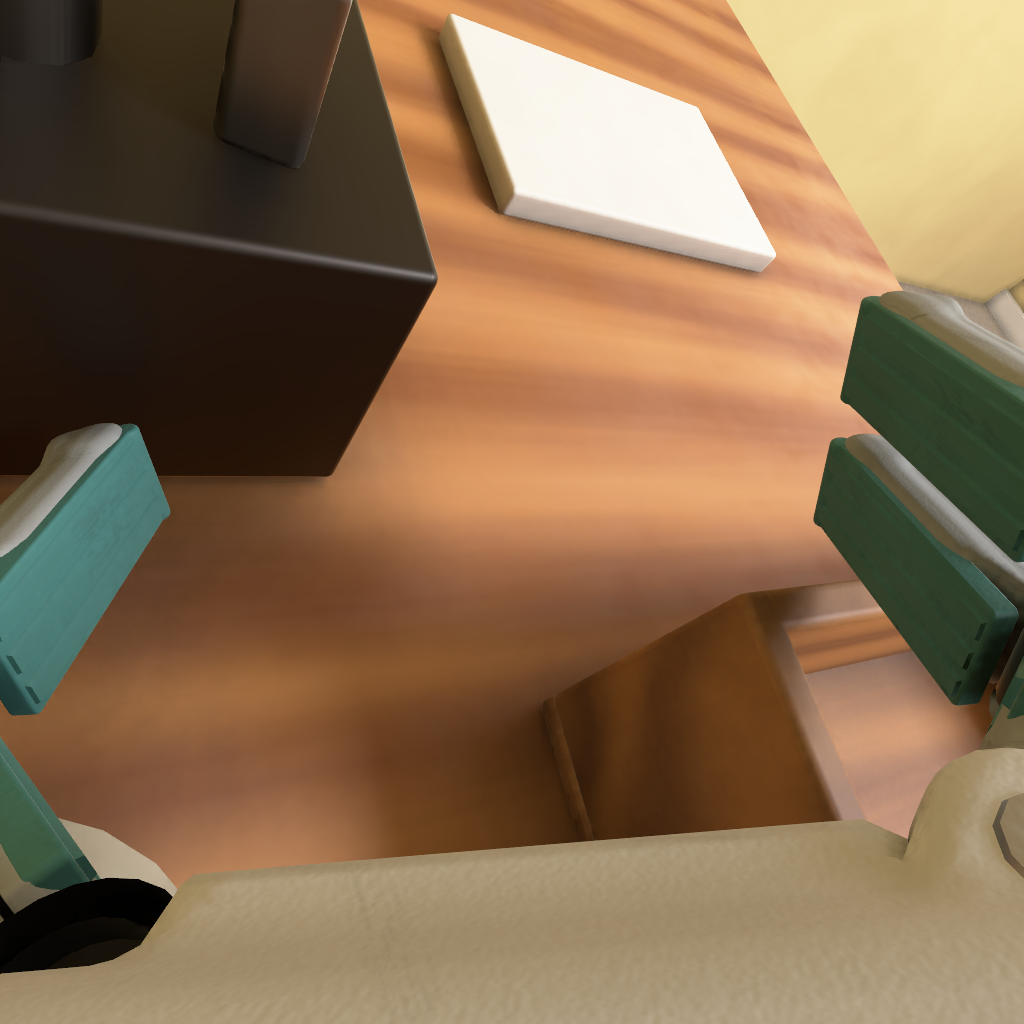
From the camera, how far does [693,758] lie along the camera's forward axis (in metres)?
0.131

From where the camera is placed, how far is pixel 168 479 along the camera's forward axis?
158 mm

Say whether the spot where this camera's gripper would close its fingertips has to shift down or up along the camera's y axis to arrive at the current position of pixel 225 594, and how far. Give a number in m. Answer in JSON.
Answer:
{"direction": "down", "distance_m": 0.030}

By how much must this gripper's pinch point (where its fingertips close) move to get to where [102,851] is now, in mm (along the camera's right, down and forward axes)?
(-45, 52, -46)

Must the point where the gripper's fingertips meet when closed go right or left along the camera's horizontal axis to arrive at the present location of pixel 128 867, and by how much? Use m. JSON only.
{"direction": "left", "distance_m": 0.042}

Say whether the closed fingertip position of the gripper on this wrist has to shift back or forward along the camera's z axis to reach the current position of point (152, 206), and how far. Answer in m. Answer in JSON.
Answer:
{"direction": "back", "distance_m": 0.028}

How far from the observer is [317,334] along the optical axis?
0.127 metres

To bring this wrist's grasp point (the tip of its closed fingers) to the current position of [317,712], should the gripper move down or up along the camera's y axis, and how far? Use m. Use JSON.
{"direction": "down", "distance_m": 0.054}

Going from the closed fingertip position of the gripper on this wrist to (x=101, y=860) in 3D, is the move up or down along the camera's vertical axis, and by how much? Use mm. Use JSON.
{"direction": "down", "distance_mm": 52}

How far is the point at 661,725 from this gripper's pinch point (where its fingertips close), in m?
0.062

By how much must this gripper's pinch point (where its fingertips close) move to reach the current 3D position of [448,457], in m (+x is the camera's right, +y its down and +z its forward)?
(-0.015, -0.002, 0.068)

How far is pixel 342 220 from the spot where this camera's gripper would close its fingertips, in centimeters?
4.4

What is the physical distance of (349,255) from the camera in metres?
0.116

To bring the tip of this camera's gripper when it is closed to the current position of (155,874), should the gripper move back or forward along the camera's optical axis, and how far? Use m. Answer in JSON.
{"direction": "back", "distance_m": 0.043}

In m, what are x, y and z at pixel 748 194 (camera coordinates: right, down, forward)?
(0.121, -0.162, 0.371)

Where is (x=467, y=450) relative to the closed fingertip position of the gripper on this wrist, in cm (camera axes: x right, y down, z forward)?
(-1.0, -0.5, 7.2)

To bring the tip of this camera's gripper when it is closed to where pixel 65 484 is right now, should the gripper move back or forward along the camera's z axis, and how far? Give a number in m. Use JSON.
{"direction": "back", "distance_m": 0.023}
